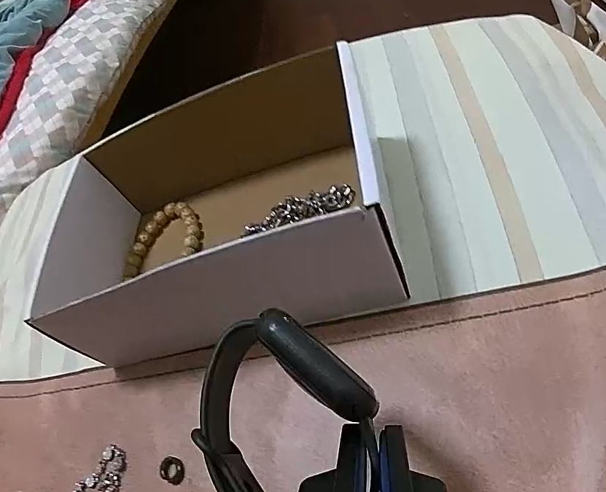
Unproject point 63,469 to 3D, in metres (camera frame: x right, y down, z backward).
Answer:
(-0.152, 0.125, -0.221)

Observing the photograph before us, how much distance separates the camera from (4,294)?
13.70 inches

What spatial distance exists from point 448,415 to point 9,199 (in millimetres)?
538

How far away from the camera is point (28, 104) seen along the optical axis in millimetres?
582

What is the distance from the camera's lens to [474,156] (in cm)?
23.3

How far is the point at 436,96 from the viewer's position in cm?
27.2

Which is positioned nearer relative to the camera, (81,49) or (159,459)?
(159,459)

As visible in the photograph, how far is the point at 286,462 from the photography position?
177mm

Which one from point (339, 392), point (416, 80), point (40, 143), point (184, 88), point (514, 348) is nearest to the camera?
point (339, 392)

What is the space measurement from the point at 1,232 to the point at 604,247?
0.539 metres

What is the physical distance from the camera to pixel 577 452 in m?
0.135

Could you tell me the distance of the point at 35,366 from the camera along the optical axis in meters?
0.277

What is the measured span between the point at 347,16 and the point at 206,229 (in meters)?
1.300

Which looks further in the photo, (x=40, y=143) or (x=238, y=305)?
(x=40, y=143)

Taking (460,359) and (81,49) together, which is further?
(81,49)

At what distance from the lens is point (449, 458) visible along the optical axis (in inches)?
6.04

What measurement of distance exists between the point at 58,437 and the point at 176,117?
20.5cm

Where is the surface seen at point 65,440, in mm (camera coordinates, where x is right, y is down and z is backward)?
(-152, 111, -232)

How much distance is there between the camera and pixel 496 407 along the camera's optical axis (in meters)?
0.158

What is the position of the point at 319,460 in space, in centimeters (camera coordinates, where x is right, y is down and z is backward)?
(0.5, 8.9, -17.3)

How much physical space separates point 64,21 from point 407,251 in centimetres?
97.9

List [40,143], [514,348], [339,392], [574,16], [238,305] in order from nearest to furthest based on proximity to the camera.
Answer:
[339,392] < [514,348] < [238,305] < [40,143] < [574,16]

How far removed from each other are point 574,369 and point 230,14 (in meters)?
1.895
